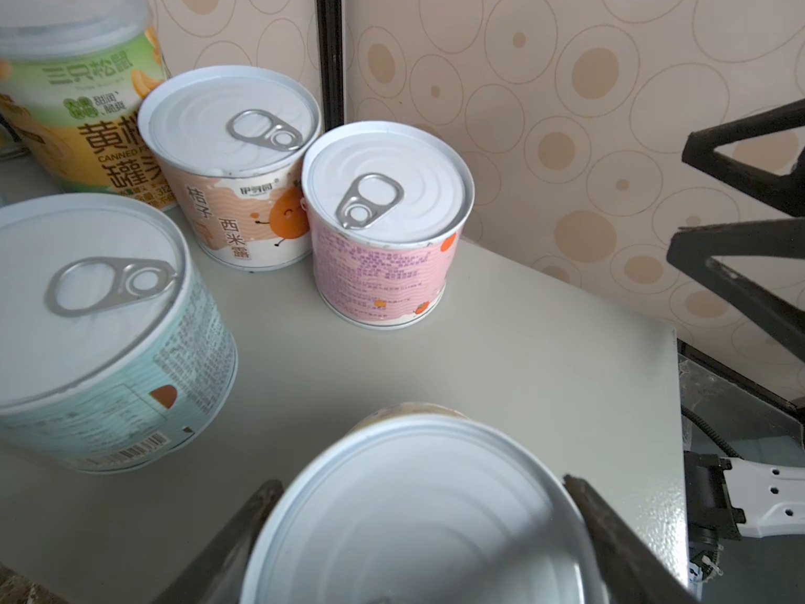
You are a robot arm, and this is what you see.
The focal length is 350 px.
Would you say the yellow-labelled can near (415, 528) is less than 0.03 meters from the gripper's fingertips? yes
